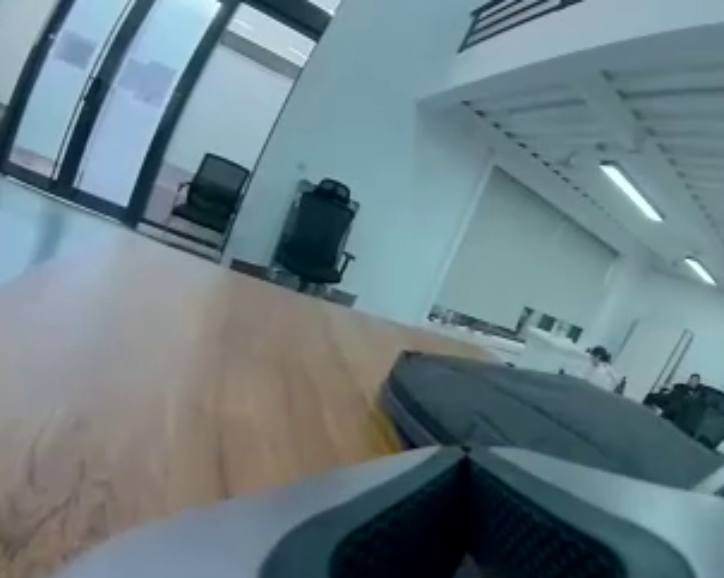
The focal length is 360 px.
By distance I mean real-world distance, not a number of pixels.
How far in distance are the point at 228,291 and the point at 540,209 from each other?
15.602ft

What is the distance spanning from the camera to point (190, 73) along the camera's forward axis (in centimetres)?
325.9

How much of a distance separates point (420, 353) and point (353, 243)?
344.6 centimetres

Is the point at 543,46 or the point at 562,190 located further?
the point at 562,190

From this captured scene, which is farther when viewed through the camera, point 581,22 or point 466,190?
point 466,190

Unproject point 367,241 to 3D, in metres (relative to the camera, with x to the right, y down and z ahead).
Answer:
(0.056, -0.516, 3.923)

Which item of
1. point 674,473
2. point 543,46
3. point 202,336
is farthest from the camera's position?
point 543,46

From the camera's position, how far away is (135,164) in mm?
3392

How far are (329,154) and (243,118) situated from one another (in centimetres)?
97.1

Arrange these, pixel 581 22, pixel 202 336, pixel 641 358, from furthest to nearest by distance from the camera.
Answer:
pixel 641 358 → pixel 581 22 → pixel 202 336

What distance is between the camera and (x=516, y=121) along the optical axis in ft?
11.217

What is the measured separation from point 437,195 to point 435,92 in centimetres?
116.5

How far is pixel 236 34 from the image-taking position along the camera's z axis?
128.80 inches

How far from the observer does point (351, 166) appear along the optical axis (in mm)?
3658

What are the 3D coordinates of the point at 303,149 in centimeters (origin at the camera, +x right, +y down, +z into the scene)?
(-61.6, -135.7, 351.1)

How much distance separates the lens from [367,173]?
146.49 inches

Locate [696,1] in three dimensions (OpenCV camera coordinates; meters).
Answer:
(1.449, -1.365, 0.907)

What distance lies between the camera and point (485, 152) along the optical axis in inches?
156.12

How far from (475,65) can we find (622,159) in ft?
5.679

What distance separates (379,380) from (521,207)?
4.494 metres

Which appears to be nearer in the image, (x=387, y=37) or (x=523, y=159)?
(x=387, y=37)

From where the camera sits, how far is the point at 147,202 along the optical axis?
353.0 centimetres

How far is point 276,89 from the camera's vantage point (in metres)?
3.529
